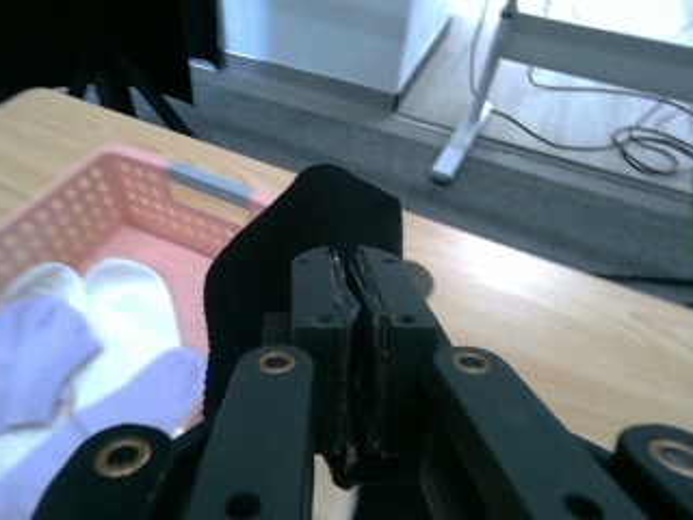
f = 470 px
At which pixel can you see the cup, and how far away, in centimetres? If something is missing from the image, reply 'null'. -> null
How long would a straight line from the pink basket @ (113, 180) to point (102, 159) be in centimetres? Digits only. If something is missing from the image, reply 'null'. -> 2.4
